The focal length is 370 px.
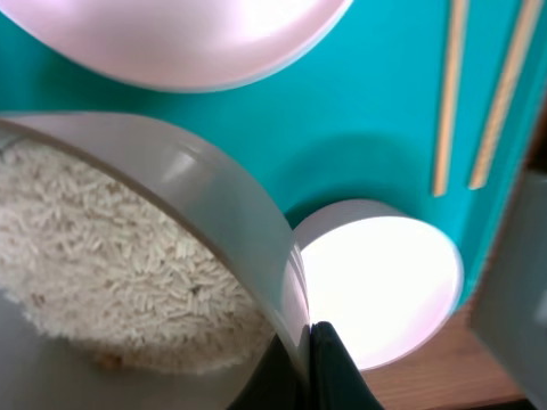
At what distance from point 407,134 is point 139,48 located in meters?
0.16

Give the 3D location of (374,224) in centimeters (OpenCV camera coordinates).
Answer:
(5.5, 1.1, 19.6)

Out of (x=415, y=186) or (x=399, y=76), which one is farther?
(x=415, y=186)

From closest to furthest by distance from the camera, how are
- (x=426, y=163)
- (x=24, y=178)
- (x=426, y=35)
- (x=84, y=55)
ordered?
(x=24, y=178)
(x=84, y=55)
(x=426, y=35)
(x=426, y=163)

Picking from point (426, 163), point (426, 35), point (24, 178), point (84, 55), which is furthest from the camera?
point (426, 163)

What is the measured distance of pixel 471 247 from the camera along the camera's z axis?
0.26 meters

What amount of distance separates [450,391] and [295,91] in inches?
13.21

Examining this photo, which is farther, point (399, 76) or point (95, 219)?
point (399, 76)

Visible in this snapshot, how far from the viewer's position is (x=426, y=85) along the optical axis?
0.21m

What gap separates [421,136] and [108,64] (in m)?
0.18

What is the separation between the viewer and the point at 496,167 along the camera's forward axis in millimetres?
235

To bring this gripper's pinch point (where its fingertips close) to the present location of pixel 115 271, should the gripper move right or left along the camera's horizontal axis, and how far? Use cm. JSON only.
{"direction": "left", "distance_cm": 5.6}

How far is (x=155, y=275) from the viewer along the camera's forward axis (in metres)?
0.12

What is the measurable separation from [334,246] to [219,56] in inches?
4.53

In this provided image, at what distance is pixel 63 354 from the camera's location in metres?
0.13

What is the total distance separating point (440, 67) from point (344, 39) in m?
0.06

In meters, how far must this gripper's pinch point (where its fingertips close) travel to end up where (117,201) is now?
0.07

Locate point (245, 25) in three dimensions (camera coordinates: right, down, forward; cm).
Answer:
(-1.3, -8.9, 18.5)

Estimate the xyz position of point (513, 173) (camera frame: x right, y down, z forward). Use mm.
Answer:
(160, -21, 233)

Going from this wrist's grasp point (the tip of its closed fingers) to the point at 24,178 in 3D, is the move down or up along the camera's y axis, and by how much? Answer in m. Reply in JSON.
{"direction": "up", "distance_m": 0.042}

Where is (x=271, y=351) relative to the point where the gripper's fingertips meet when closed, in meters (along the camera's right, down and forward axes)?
(-0.008, -0.005, -0.020)

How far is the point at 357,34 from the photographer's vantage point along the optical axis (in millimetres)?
196

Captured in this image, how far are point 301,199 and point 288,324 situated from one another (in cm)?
16.8

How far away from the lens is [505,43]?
0.20 m

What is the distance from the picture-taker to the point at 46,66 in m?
0.19

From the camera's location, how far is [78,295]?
0.399 feet
